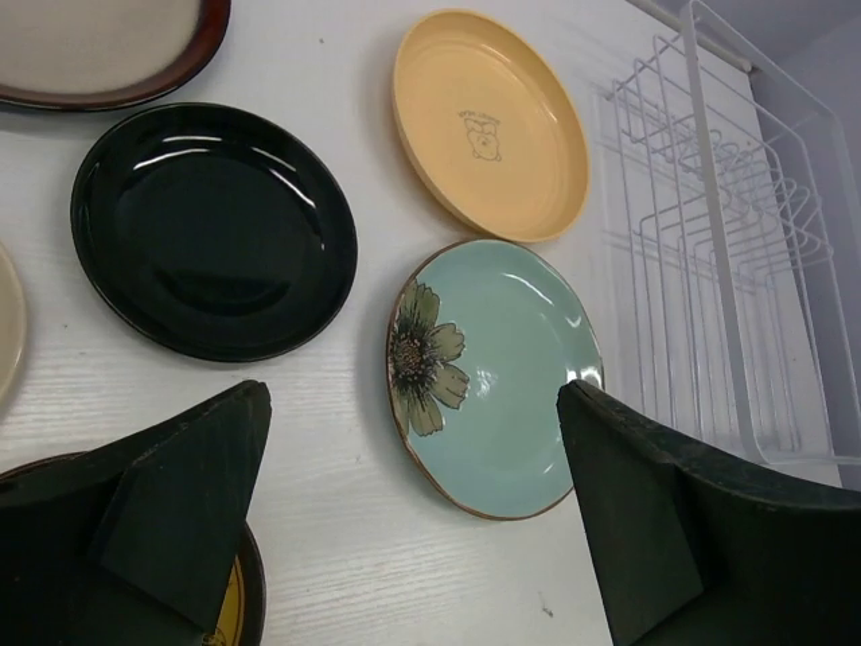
Distance, please: fingertips to the teal plate at (491, 333). Answer: About 250 millimetres.
how far in front of the tool tip is the black plate at (213, 229), along the approach Answer: About 149 millimetres.
teleop check: sideways distance from claw to the dish rack at (704, 141)? Answer: Right 231 millimetres.
do i go right to grab the black plate at (213, 229)? Answer: No.
By how much, and which way, is the peach-orange plate at (486, 115) off to the side of the gripper? Answer: Right 51 millimetres.
how far till the fingertips are even with the dish rack at (704, 141) Answer: About 311 millimetres.
